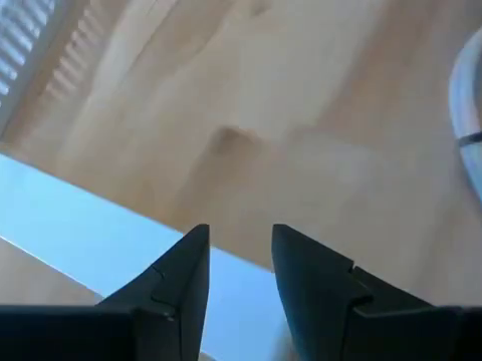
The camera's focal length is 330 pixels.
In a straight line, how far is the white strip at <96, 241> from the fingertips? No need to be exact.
60 millimetres
